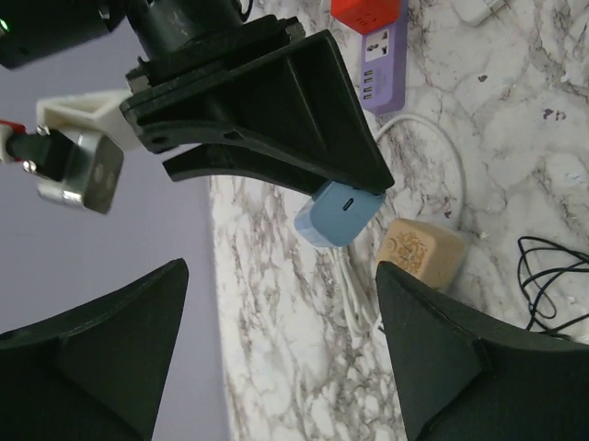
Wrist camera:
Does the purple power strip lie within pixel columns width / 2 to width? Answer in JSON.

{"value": "yes"}

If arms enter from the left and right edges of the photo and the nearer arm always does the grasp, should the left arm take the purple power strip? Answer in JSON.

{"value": "no"}

